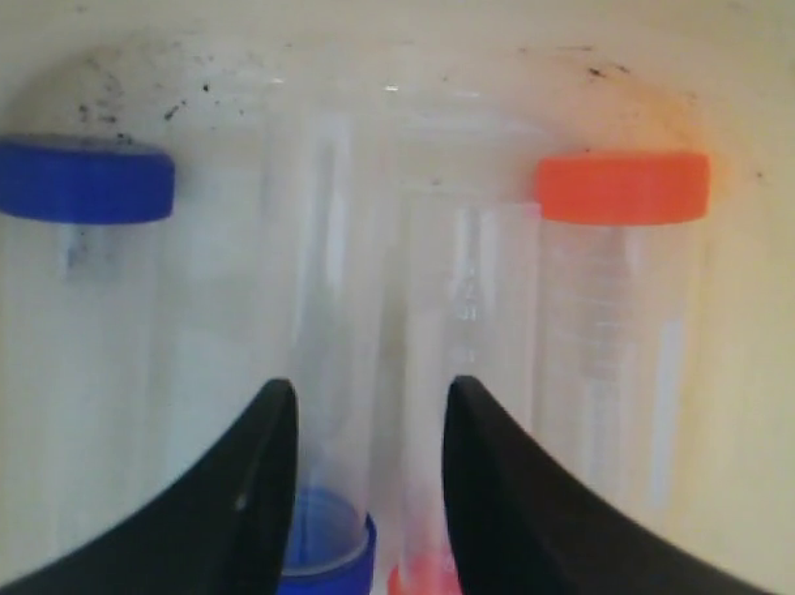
Q: How far are the gripper fingertips from the blue cap at (45, 178) in inches? Roughly is fine. Tell me briefly.
A: roughly 3 in
Q: To aim at the orange-red cap at (590, 189), must I shift up or down in what my camera sees? Answer in a sentence.
A: Head up to aim at the orange-red cap at (590, 189).
Q: For alignment with the orange-red cap at (590, 189), is a left correction of the hand required?
A: no
Q: Where along the depth axis is the orange-red cap at (590, 189), counting from the camera in inches? Roughly is fine. Tell me briefly.
A: Roughly 5 in from the viewpoint.
